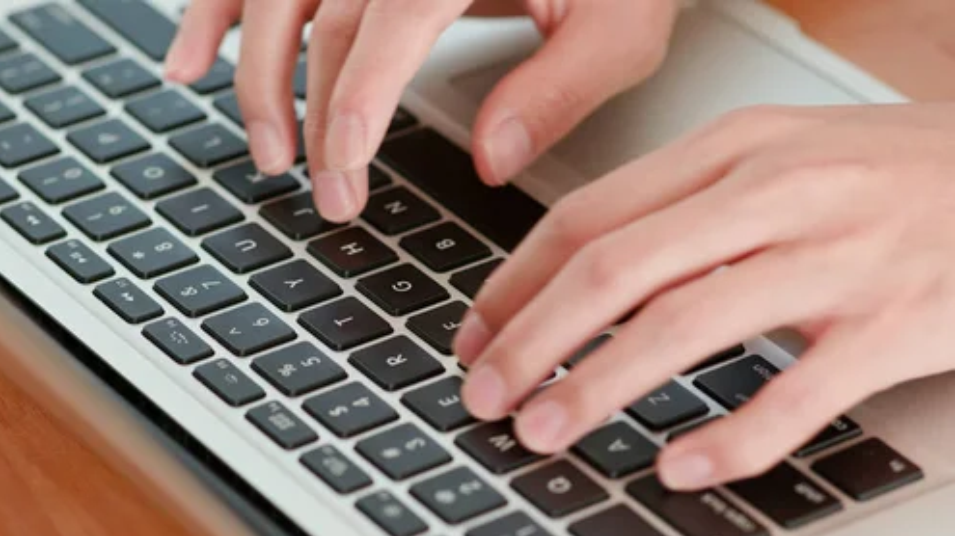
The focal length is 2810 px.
Operator: What's the camera's distance to pixel column 126, row 500?
A) 0.74 m
B) 0.45 m
C) 0.27 m
Robot: A
Operator: Need the camera-distance difference: pixel column 631, row 14 minus pixel column 871, row 421.
A) 0.14 m
B) 0.09 m
Robot: A
Operator: In this picture, how far from the camera is the black key seen at column 462, row 186?
A) 1.55 m
B) 0.84 m
Robot: B
Operator: Pixel column 381, row 76: more than 0.5 m from the lens or not?
A) No
B) Yes
Robot: B
Operator: Measure the black key seen at column 462, row 186 to pixel column 631, row 14, straight line.
A) 0.09 m
B) 0.18 m
Robot: A
